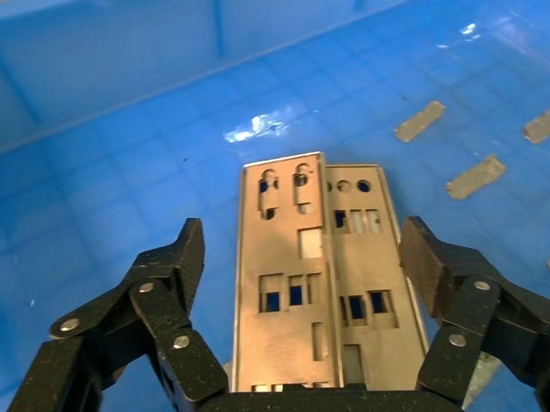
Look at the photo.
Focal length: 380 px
estimated 3D distance, the spot at pixel (x=473, y=240) to the spot at pixel (x=39, y=224): 23.2 cm.
lens-to-spot at pixel (x=473, y=240) distance: 20.3 cm.
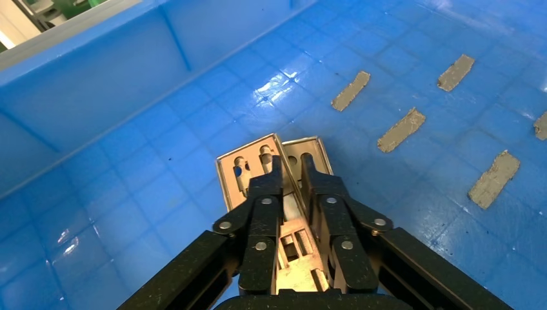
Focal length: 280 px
estimated 3D distance, the spot at pixel (x=188, y=109) to the spot at pixel (x=504, y=155): 23.9 cm.
lens-to-spot at pixel (x=188, y=109) distance: 23.6 cm.
